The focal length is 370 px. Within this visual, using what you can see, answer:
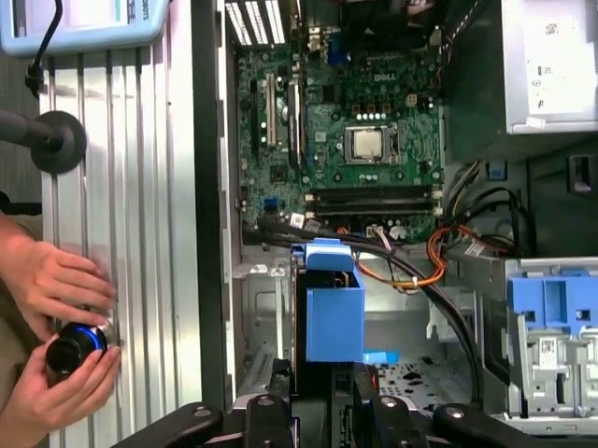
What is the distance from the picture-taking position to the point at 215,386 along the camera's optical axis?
297 mm

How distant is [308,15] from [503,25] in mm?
187

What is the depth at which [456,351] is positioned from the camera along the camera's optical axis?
411 mm

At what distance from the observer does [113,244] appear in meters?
0.483

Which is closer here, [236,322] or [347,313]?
[347,313]

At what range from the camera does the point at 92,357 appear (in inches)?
17.30

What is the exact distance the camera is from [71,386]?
0.420 metres

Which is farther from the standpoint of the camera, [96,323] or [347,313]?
[96,323]

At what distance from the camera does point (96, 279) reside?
1.500 feet

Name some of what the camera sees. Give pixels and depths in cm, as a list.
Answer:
- disk (334, 313): 12.3 cm
- black-and-blue knob (76, 346): 43.5 cm

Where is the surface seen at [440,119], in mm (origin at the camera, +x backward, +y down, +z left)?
(-451, -134, -173)

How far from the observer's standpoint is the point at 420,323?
0.459 m

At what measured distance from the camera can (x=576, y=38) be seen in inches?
11.81

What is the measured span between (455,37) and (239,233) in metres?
0.331

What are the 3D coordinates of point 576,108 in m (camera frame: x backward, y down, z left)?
(-0.299, -0.098, -0.227)

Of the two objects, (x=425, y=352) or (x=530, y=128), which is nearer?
(x=530, y=128)

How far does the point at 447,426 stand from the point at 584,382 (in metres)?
0.280

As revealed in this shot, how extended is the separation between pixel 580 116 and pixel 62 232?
582 mm
